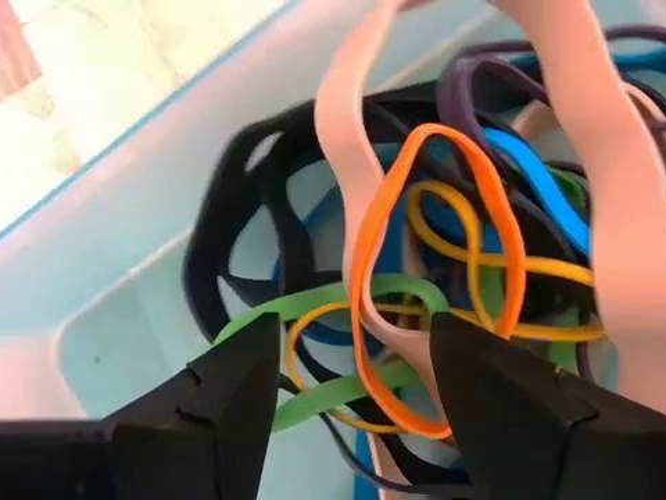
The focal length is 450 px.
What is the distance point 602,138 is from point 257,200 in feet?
0.299

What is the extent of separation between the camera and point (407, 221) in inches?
4.75

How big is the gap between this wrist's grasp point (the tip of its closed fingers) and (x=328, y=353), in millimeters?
43

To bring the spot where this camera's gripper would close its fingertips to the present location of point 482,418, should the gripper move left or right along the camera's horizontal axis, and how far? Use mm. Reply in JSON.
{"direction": "right", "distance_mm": 21}

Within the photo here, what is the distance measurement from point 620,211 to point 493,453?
0.192ft

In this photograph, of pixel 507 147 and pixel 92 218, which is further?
pixel 92 218

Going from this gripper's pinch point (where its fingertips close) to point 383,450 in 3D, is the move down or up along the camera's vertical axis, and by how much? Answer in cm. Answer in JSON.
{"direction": "down", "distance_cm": 4.2}

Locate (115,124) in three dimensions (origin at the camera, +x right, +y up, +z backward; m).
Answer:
(-0.081, 0.047, -0.165)

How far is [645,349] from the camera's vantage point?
0.098 meters

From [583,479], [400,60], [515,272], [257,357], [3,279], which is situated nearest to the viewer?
[583,479]

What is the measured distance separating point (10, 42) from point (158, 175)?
83 mm

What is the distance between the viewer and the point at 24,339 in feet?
0.562

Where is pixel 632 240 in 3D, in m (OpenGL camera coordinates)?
(0.063, 0.002, -0.098)

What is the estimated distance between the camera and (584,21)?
0.335 ft

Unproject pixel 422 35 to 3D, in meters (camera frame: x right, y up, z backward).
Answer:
(0.029, 0.070, -0.150)

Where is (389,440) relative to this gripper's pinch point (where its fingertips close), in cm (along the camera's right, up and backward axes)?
(1.1, -3.9, -2.9)

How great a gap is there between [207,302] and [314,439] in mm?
63

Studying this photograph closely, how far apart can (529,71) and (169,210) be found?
0.125 meters

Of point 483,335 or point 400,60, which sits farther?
point 400,60

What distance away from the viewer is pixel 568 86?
10.5 centimetres

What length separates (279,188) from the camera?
0.448 feet

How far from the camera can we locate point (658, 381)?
98 mm

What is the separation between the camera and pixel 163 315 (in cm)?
16.3

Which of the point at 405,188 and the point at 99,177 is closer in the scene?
the point at 405,188

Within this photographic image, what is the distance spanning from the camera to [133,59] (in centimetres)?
16.4

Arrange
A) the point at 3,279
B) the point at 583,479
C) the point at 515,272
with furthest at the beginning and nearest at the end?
the point at 3,279 > the point at 515,272 > the point at 583,479

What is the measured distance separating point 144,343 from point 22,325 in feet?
0.174
